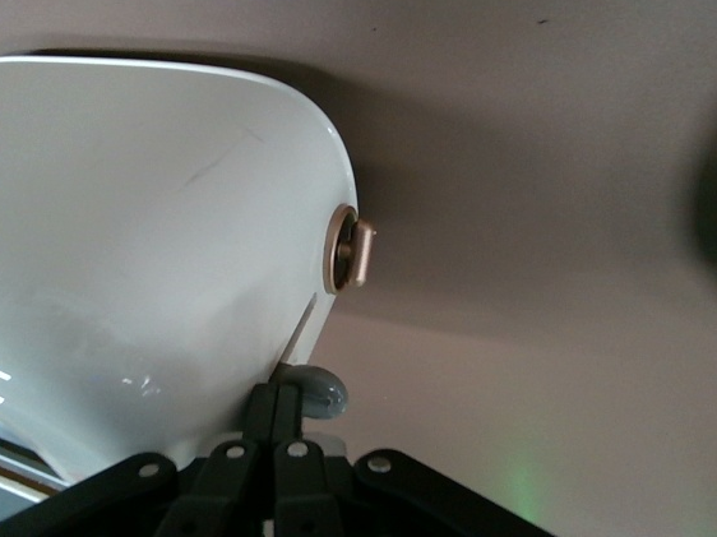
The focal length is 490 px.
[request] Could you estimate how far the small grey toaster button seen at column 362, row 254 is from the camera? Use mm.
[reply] around 212 mm
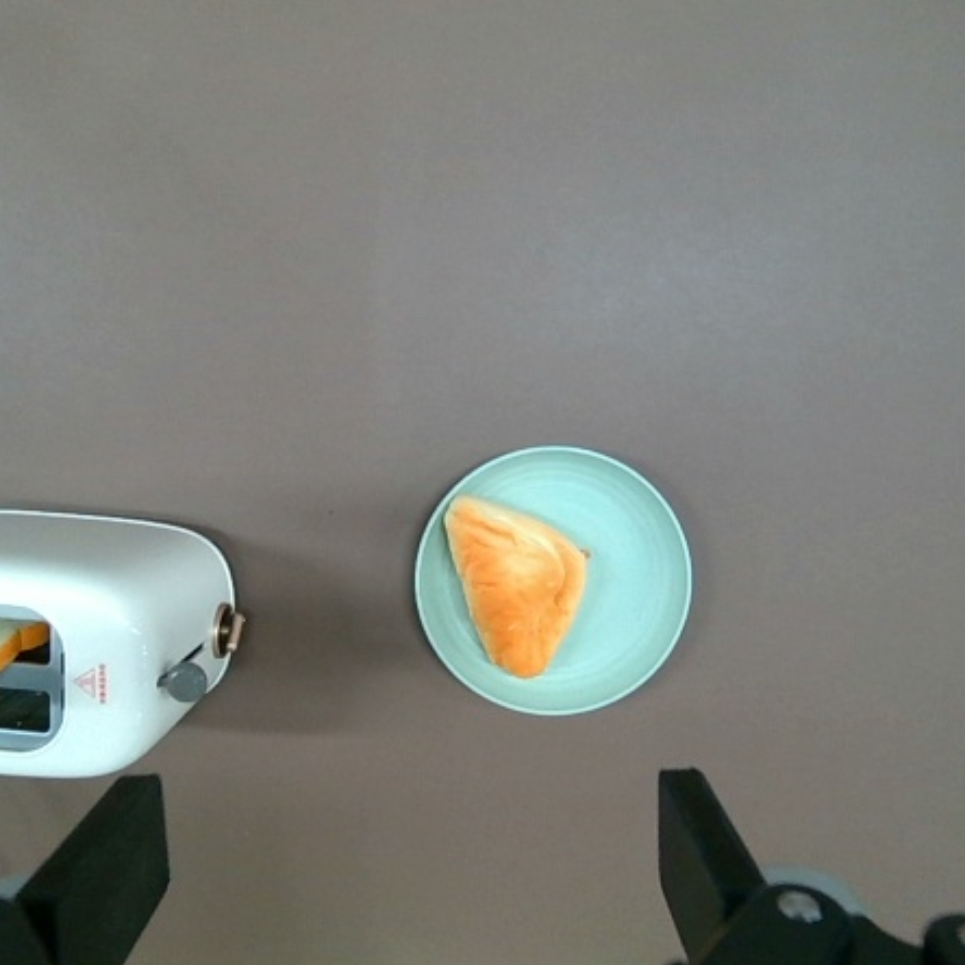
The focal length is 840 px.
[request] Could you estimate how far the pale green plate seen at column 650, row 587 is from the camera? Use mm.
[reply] around 619 mm
